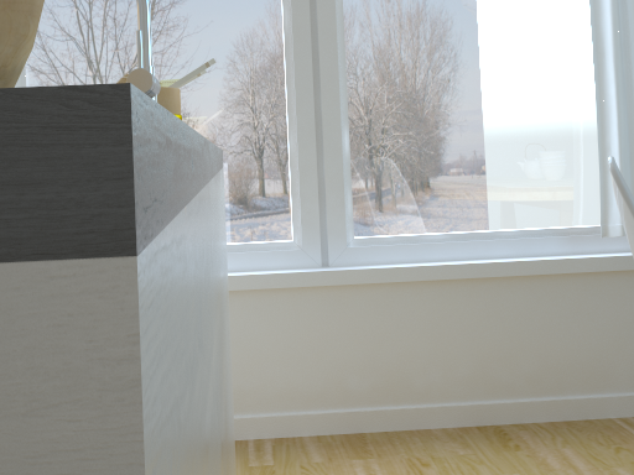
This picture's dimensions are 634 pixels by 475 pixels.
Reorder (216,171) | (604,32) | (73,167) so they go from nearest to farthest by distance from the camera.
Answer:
(73,167) < (216,171) < (604,32)

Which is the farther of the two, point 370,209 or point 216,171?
point 370,209

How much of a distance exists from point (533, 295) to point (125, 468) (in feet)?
11.8

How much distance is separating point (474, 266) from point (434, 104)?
575 millimetres

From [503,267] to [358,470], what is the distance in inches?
33.7

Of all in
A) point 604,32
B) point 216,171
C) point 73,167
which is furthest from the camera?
point 604,32

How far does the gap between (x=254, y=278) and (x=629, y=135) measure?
1.34 metres

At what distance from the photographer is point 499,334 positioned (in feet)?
12.4

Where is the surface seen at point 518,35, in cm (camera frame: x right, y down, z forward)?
(71, -71, 380)

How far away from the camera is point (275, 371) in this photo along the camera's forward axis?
372cm

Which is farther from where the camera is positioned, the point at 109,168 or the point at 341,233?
the point at 341,233

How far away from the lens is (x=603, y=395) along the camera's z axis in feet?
12.5

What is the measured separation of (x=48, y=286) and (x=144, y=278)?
3 cm

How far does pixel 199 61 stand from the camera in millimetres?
3721

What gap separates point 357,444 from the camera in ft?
11.8

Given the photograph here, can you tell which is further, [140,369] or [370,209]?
[370,209]

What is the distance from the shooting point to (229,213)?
3766 mm

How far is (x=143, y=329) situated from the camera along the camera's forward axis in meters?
0.26

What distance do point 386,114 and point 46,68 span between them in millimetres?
1181

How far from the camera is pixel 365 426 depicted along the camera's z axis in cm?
375

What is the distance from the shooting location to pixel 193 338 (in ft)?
1.80

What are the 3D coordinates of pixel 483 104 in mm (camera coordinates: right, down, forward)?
(580, -463, 3805)

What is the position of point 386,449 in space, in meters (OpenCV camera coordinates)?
(0.22, 0.66, 3.54)
